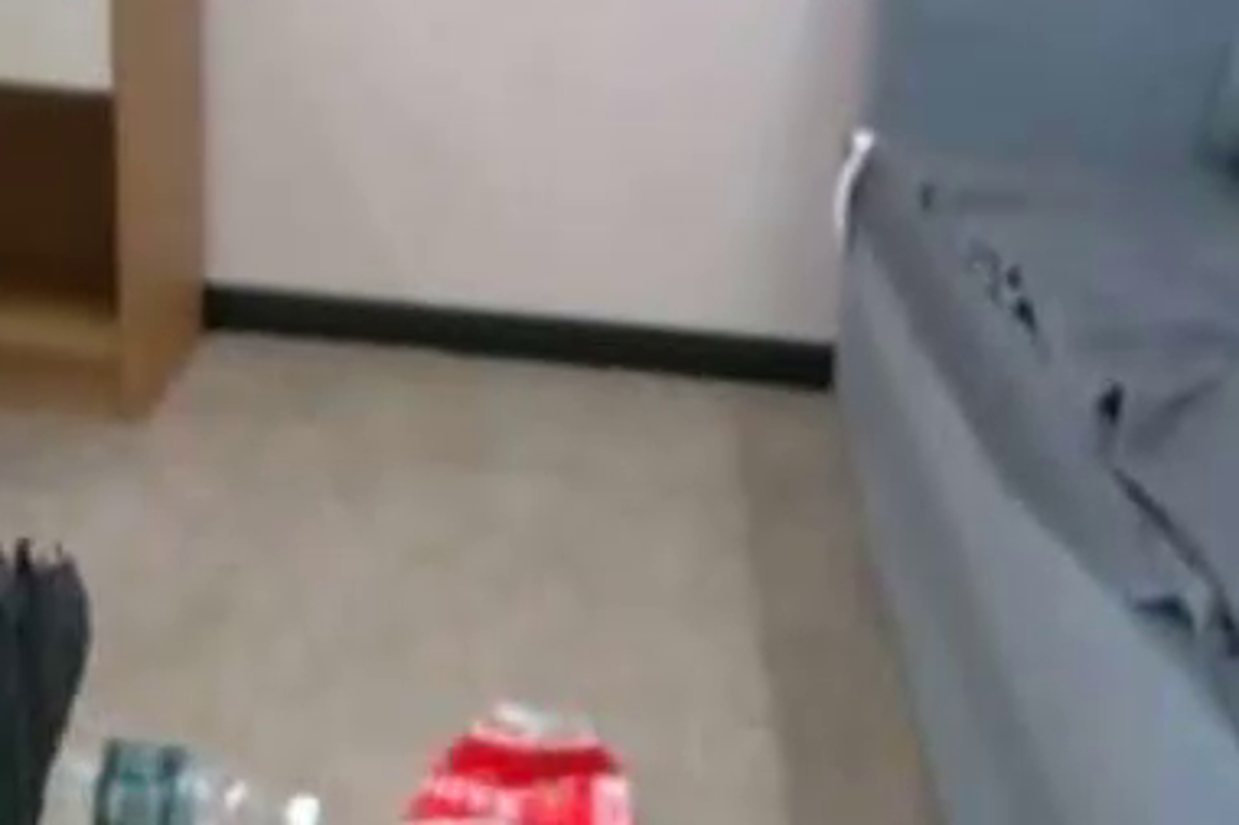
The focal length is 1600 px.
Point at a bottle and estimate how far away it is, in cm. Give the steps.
Pixel: (158, 807)
Endpoints: (79, 807), (321, 807)
Span in the image = 321 - 79 = 242 px
True span ~ 16.0 cm
Depth = focal length * true span / span in the image = 1600 * 16.0 / 242 = 105.8 cm
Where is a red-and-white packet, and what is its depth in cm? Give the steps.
Pixel: (529, 784)
Endpoints: (430, 772), (629, 807)
Span in the image = sqrt((629 - 430)**2 + (807 - 772)**2) = 202 px
True span ~ 14.8 cm
Depth = focal length * true span / span in the image = 1600 * 14.8 / 202 = 117.2 cm
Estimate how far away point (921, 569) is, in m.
1.231
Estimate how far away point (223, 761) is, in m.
1.222
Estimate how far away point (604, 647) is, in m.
1.441
